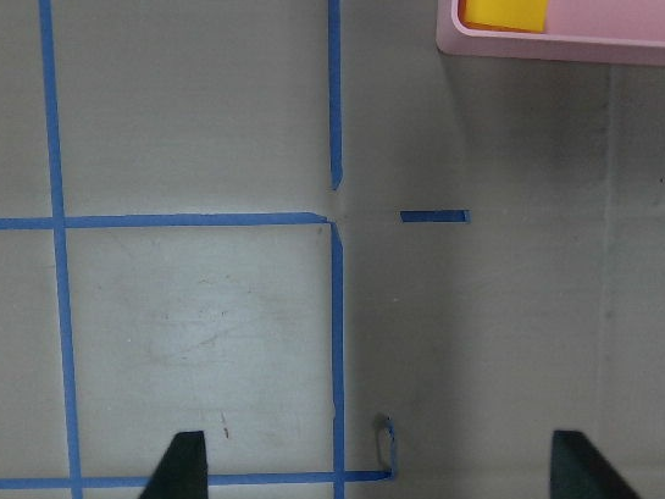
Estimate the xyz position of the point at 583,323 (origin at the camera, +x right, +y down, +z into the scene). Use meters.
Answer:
(0.226, 0.067, 0.509)

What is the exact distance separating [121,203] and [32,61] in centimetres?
13.8

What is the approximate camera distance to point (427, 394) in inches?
20.33

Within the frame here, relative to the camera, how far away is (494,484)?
1.734ft

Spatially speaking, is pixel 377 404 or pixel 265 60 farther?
pixel 377 404

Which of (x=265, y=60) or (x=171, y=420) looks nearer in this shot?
(x=265, y=60)

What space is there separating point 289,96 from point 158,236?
0.166 metres

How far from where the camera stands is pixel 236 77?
1.564 feet

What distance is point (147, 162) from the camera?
1.593 feet

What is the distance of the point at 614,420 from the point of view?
0.521m

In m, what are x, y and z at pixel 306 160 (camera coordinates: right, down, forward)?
(-0.022, -0.077, 0.487)

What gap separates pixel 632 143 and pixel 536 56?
0.385ft

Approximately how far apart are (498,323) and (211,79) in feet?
1.079

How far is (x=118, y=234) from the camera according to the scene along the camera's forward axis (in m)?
0.493

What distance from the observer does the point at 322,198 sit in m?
0.491

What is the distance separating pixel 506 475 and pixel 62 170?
1.582ft

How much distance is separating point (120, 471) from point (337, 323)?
0.790ft

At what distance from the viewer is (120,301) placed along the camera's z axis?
1.644 ft

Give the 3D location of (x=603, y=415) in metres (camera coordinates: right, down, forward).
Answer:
(0.249, 0.153, 0.521)

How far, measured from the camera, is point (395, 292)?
1.651ft
